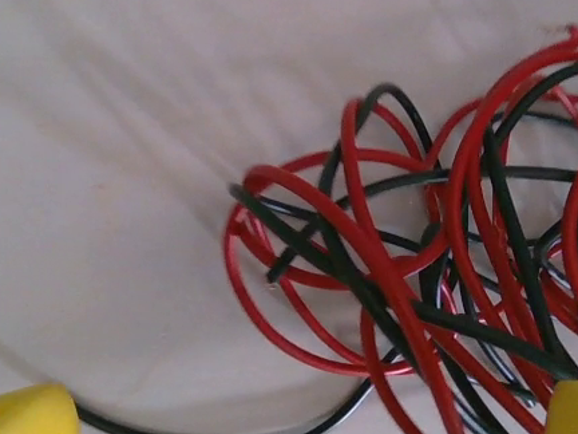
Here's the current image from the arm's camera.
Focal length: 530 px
Give me the range from the camera to the spot at pixel (559, 257).
about 0.18 meters

I wonder if the spot at pixel (521, 27) is further away from the camera than the spot at pixel (109, 255).
yes

Tell me if the spot at pixel (558, 243) is farther away than the spot at pixel (198, 90).
yes

How far back from the lens is the spot at pixel (404, 58)?
about 0.17 meters

How far back from the lens is the spot at pixel (241, 66)?
about 0.16 meters

